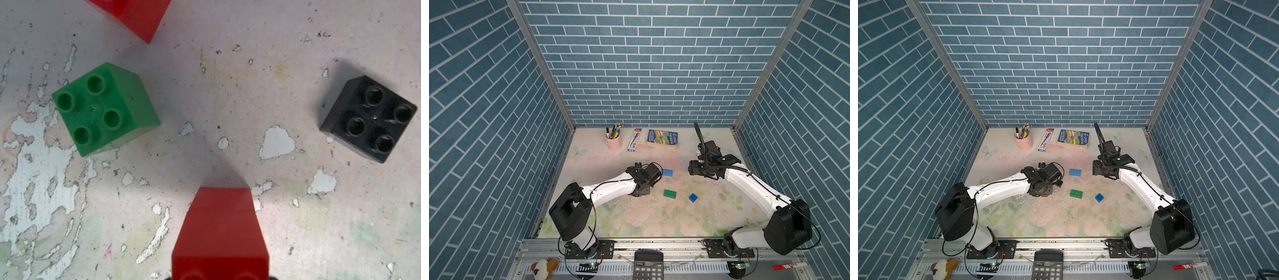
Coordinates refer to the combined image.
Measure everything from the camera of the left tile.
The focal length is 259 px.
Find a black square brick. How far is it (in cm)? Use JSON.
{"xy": [370, 118], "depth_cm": 12.9}
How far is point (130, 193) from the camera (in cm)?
16.1
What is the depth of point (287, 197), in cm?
15.5
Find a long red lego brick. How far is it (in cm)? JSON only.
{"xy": [218, 240], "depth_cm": 9.4}
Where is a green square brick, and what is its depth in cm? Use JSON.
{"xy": [103, 107], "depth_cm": 11.8}
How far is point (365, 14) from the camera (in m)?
0.14
